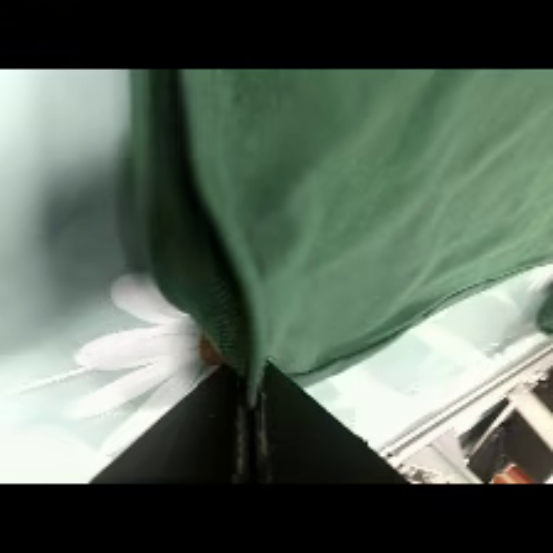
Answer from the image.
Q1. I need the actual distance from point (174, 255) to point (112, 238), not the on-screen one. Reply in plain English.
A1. Going straight from point (174, 255) to point (112, 238) covers 0.017 metres.

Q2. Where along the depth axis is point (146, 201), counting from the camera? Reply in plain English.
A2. From where the picture was taken, point (146, 201) is about 0.134 metres away.

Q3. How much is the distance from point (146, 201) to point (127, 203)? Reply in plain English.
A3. From point (146, 201) to point (127, 203) it is 0.004 metres.

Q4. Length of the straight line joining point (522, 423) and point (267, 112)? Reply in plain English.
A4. Going straight from point (522, 423) to point (267, 112) covers 0.612 metres.

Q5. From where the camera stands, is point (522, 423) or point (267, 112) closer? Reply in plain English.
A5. Looking at point (522, 423) and point (267, 112), the camera sits closer to point (267, 112).

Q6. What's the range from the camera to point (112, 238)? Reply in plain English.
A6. Point (112, 238) sits 0.137 metres from the camera.

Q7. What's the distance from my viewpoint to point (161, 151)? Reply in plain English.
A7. The distance from the camera to point (161, 151) is 0.126 metres.

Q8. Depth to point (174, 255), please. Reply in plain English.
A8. Point (174, 255) lies at roughly 0.147 metres from the camera.

